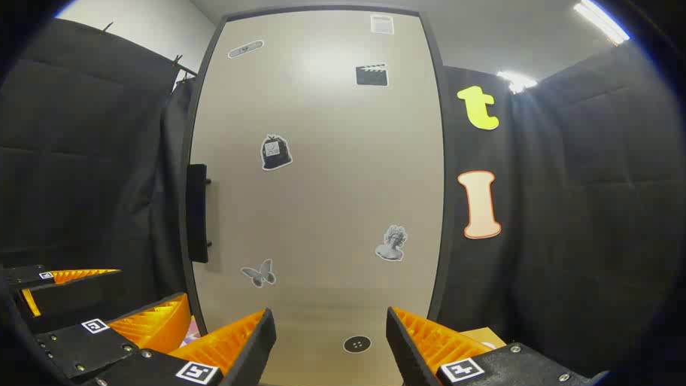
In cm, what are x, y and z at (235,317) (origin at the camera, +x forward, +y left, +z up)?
(28.6, 15.8, -20.7)

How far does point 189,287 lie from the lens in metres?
0.276

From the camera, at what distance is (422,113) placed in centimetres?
29.5

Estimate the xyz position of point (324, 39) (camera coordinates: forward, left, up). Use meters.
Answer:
(0.297, 0.024, 0.267)

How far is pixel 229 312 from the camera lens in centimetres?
28.5

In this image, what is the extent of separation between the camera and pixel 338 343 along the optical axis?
0.955 feet

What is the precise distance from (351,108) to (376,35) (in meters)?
0.159

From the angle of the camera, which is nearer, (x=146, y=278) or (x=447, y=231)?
(x=447, y=231)

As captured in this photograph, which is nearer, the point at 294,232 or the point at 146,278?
the point at 294,232

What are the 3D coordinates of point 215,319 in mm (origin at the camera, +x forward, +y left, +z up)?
(283, 193, -218)

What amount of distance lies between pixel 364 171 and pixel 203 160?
0.218m

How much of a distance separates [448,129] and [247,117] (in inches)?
10.64

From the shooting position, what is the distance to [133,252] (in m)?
0.648

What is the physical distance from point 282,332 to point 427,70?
0.484m

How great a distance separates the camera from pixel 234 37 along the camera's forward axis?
297 millimetres

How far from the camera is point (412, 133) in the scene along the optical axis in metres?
0.295

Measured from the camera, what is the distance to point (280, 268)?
29.2 cm

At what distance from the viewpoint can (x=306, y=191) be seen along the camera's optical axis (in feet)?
0.964

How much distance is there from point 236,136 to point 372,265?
0.864ft

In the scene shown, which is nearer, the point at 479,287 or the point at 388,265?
the point at 388,265

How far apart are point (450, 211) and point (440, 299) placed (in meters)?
0.143
